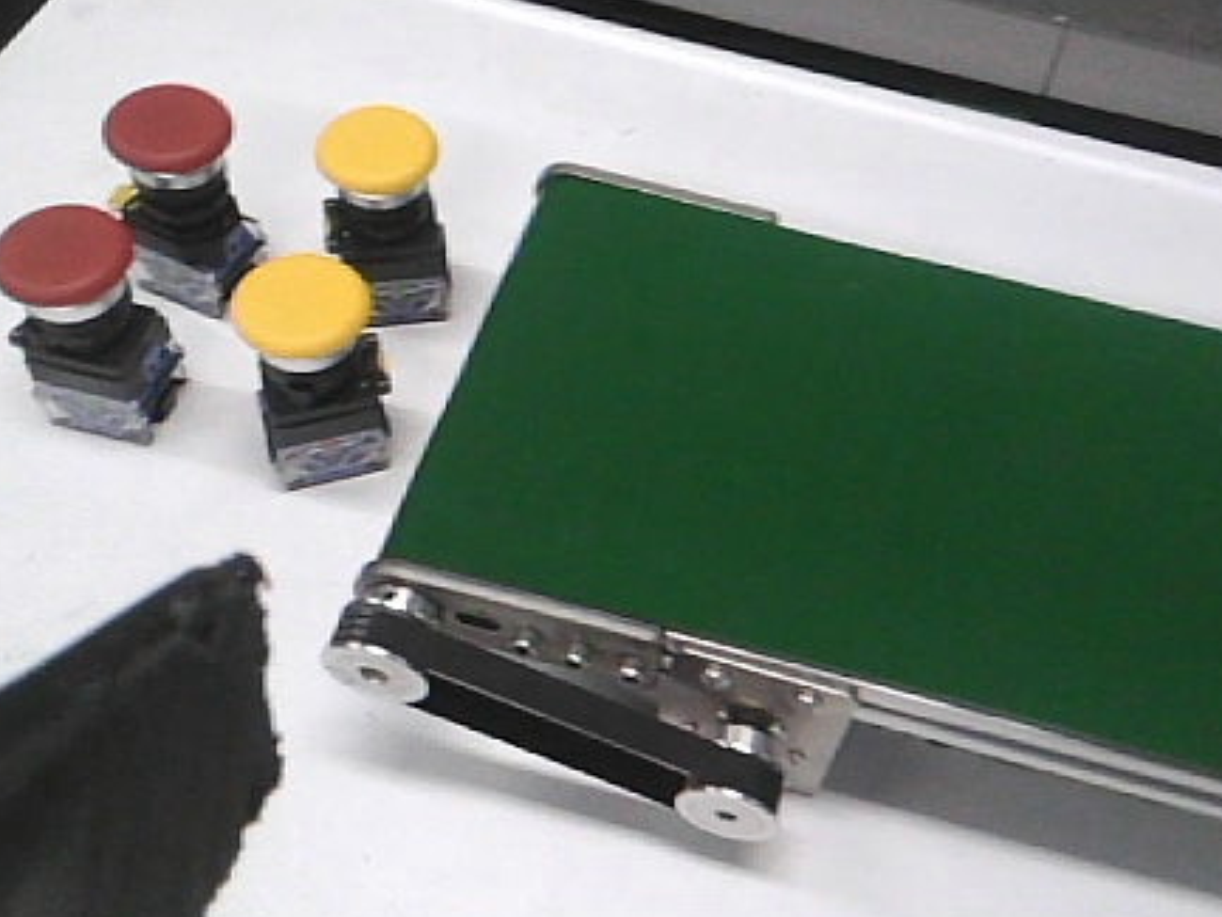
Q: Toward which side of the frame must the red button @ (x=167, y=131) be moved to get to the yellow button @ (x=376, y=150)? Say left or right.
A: right
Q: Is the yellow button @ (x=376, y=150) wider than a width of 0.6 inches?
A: yes
